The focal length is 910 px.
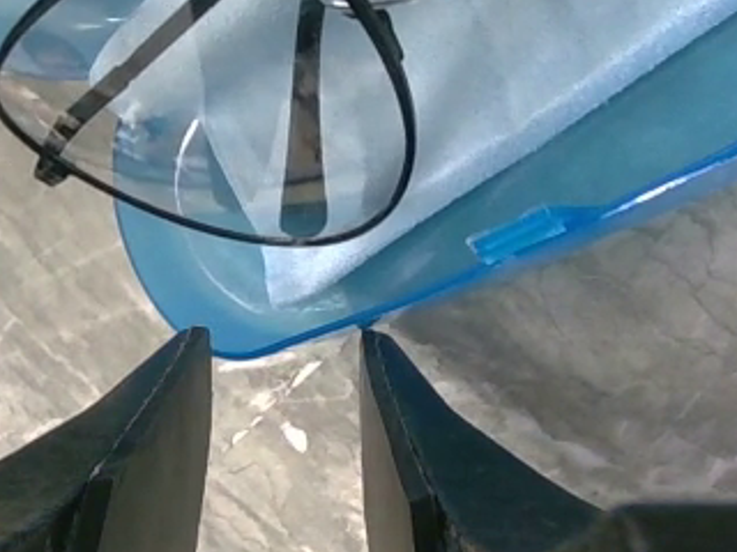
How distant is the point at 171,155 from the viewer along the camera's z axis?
0.149 m

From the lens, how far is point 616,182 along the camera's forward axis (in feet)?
0.426

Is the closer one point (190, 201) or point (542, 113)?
point (542, 113)

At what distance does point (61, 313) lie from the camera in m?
0.232

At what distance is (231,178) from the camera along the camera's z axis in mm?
149

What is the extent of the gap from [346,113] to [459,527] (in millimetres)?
79

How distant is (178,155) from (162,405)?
56mm

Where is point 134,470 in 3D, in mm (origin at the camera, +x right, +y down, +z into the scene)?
(-23, 19, 88)

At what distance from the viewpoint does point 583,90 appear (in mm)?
125

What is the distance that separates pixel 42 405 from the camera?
10.08 inches

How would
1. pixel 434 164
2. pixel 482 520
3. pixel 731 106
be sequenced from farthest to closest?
pixel 434 164
pixel 731 106
pixel 482 520

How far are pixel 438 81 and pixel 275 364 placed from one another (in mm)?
81

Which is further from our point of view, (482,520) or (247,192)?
(247,192)

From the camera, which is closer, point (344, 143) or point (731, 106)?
point (731, 106)

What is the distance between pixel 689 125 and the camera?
0.398 ft

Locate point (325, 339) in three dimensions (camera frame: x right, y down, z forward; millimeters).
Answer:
(-9, 12, 179)

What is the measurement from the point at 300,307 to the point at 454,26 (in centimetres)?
6.5

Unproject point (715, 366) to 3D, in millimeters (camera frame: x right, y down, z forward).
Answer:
(50, 13, 135)

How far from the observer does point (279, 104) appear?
137 mm

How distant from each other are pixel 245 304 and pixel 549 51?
0.272 feet

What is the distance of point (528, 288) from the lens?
147 mm

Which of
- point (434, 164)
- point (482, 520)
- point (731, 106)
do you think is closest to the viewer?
point (482, 520)
